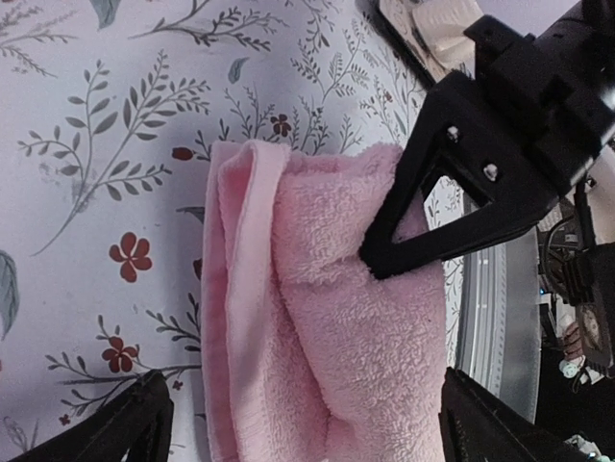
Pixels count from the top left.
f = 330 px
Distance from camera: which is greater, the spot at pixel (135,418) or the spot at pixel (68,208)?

spot at pixel (68,208)

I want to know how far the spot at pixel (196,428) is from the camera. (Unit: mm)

108

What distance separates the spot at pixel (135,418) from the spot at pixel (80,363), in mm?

35

